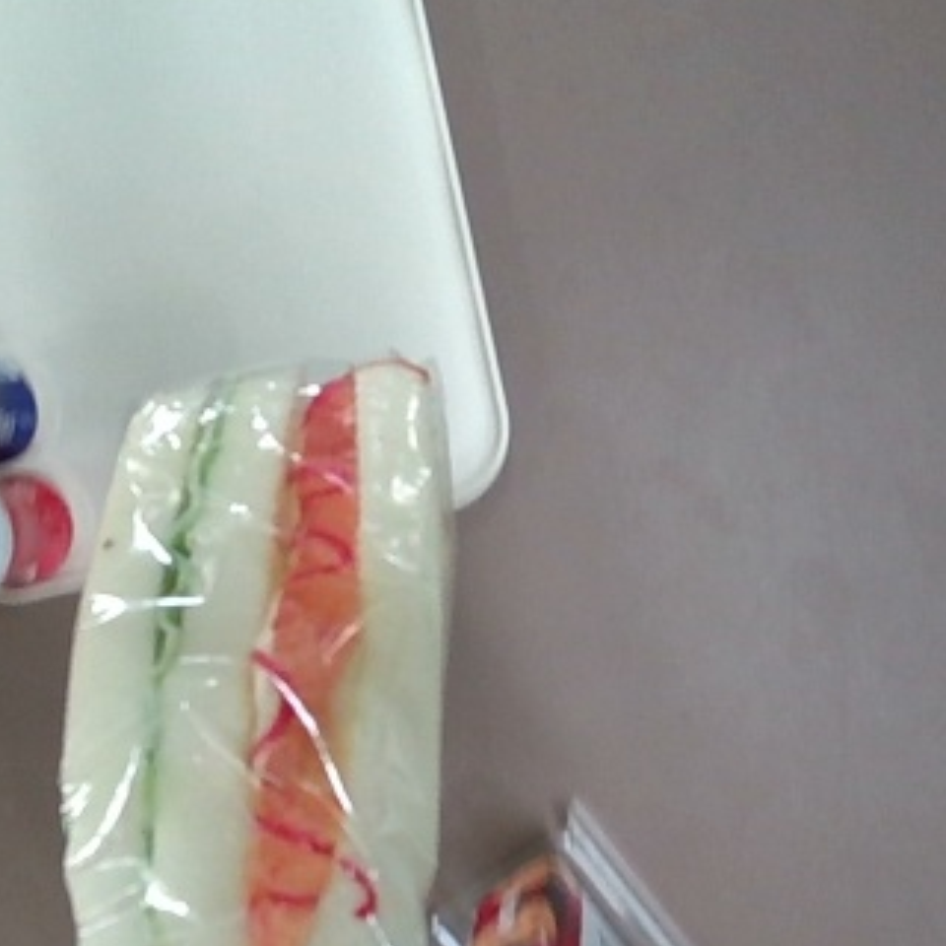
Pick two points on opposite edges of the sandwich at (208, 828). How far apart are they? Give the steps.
Physical span ≈ 4.3 cm
Endpoints: (64, 822), (436, 840)
Span in the image = √((436 − 64)² + (840 − 822)²) = 372 px
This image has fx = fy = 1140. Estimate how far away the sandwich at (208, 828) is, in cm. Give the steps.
Distance = focal length × physical span / span in the image = 1140 × 4.3 / 372 = 13.2 cm
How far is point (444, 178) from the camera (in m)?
0.476
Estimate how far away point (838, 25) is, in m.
0.441
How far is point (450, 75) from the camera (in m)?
0.472
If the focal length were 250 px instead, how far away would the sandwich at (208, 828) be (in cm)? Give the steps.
Distance = focal length × physical span / span in the image = 250 × 4.3 / 372 = 2.9 cm
